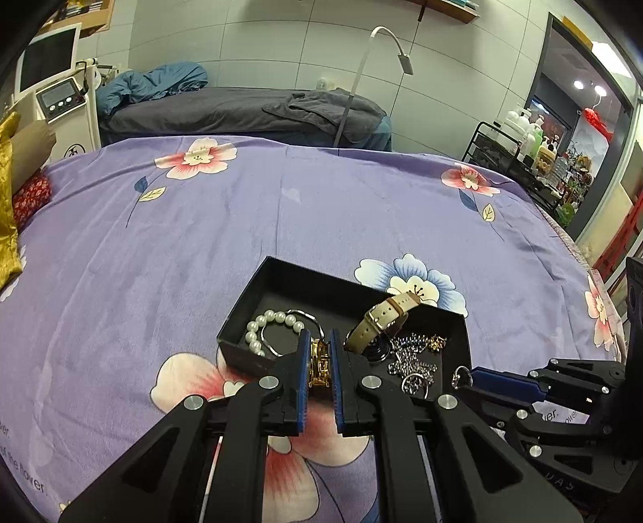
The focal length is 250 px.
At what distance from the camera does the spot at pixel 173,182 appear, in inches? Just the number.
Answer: 13.3
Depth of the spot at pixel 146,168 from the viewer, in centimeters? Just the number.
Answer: 35.0
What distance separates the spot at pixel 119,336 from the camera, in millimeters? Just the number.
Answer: 162
